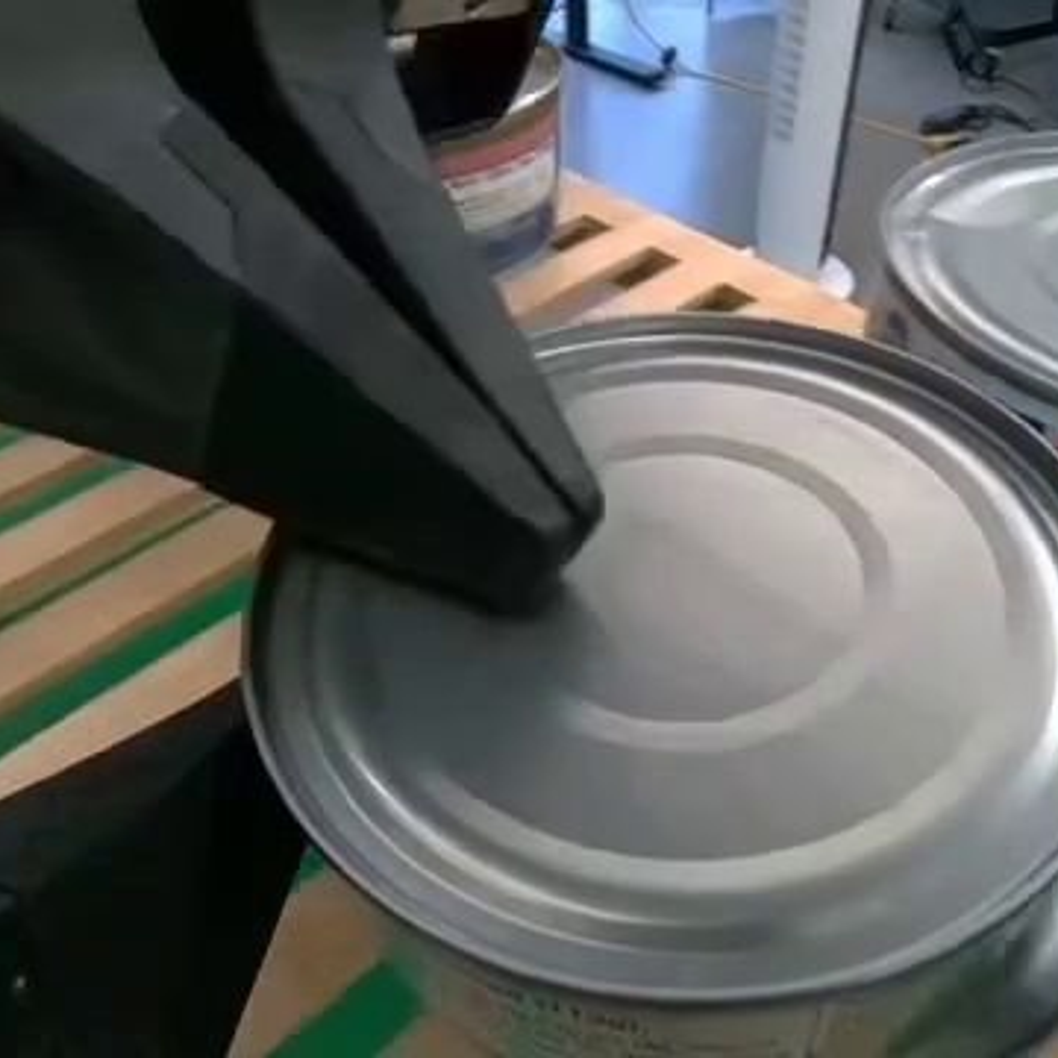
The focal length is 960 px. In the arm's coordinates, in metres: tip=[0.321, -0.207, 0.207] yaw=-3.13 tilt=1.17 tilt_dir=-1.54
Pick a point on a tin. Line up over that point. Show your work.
Tin: at (709, 806)
Going straight down, the gripper lands at: (685, 695)
Offset right in the image ≈ 0.000 m
Offset up in the image ≈ -0.025 m
Image right, in the arm's axes = (cos(yaw), sin(yaw)) = (cos(-3.13), sin(-3.13)) = (-1.000, -0.012)
Image up, in the arm's axes = (-sin(yaw), cos(yaw)) = (0.012, -1.000)
Move = offset right × image right + offset up × image up = 0.000 × (-1.000, -0.012) + (-0.025) × (0.012, -1.000) = (0.000, 0.025) m
New position = tip + move = (0.321, -0.207) + (0.000, 0.025) = (0.321, -0.182) m
Length of the move = √(0.000² + 0.025²) = 0.025 m
Lined up before moving (within 0.02 m)? 0.025 ≥ 0.02, so no
